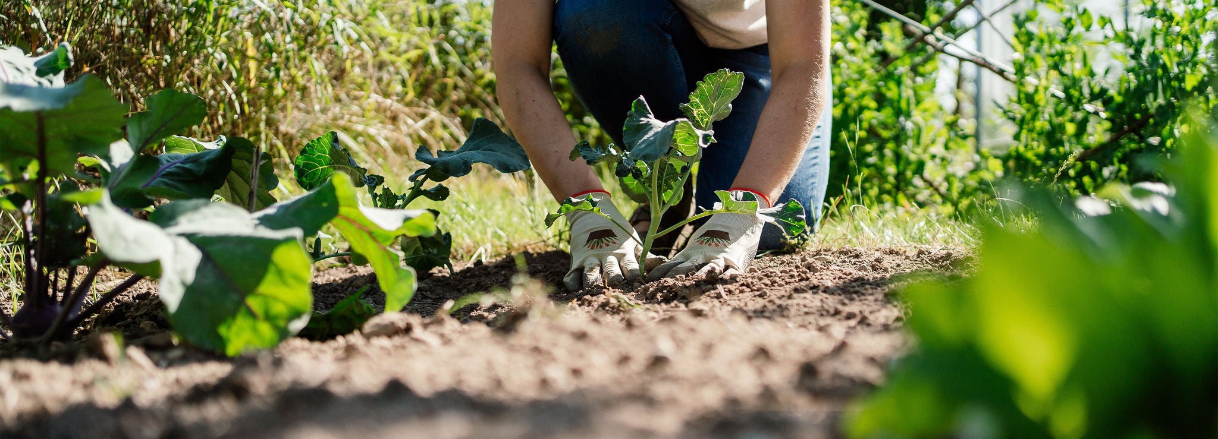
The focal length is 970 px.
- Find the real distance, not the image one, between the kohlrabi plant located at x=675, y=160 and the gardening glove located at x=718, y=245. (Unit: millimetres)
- 151 mm
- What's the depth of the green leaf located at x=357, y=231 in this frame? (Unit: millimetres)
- 919 mm
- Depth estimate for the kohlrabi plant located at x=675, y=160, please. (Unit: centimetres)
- 117.1 cm
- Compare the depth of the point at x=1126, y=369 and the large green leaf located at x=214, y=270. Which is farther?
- The large green leaf located at x=214, y=270
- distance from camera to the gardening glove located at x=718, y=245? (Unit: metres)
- 1.260 m
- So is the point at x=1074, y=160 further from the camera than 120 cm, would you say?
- Yes
